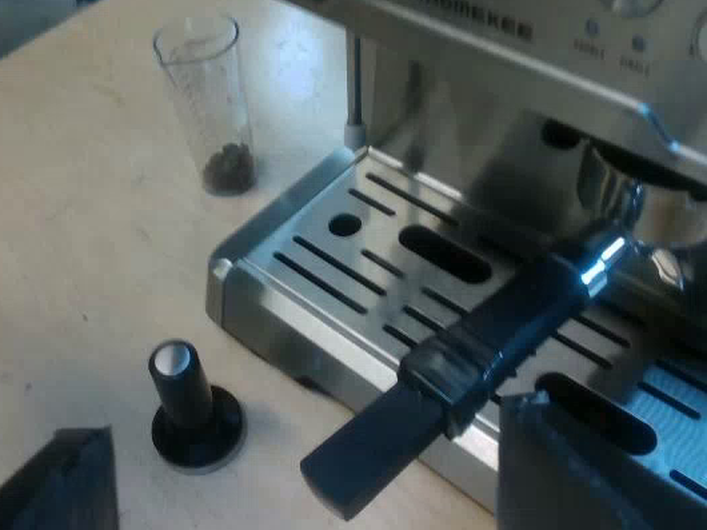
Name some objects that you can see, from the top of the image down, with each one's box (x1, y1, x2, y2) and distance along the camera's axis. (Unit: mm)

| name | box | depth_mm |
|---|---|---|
| clear glass cup | [153, 16, 256, 195] | 519 |
| dark coffee grounds | [203, 143, 255, 195] | 549 |
| black portafilter | [300, 224, 631, 521] | 261 |
| black coffee tamper | [148, 340, 245, 474] | 423 |

